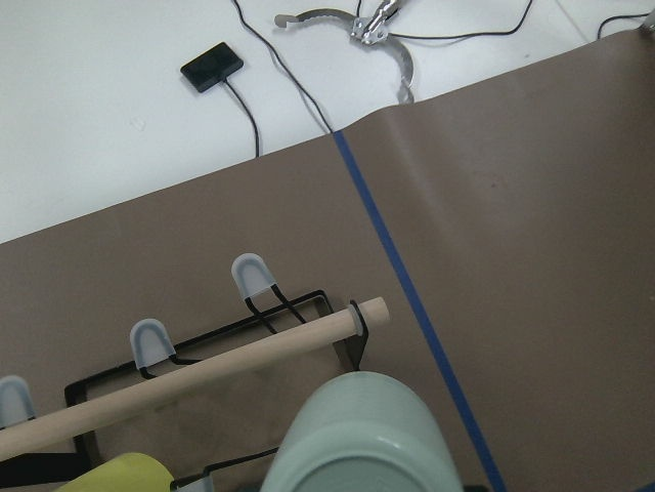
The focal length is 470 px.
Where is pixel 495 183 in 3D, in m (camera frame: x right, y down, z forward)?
(0.164, -0.062, 0.464)

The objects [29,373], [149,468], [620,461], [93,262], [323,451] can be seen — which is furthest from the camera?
[93,262]

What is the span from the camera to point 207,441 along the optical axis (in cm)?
38.4

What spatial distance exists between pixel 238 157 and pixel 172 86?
0.481 feet

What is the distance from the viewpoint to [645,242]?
1.441 feet

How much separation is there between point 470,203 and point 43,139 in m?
0.536

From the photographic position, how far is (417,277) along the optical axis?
432 mm

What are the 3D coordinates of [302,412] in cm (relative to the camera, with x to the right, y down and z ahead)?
(-0.8, 5.6, 16.0)

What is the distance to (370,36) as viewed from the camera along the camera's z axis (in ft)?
2.167

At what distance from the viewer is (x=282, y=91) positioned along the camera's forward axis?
2.087 ft

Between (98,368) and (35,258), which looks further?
(35,258)

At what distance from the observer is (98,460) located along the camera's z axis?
0.379 metres

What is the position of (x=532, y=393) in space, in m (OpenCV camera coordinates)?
(0.170, 0.120, 0.394)

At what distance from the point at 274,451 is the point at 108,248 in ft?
0.789

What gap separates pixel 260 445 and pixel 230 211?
212 millimetres

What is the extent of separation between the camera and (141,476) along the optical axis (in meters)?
0.277

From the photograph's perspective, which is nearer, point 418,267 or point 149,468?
point 149,468

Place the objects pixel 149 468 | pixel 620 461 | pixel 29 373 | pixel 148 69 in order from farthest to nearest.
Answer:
pixel 148 69 > pixel 29 373 > pixel 620 461 > pixel 149 468

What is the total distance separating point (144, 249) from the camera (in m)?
0.447

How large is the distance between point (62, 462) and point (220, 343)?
141mm

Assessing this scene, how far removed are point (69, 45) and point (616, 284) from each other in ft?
2.432

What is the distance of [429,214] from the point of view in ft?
1.487

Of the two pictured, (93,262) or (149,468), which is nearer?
(149,468)
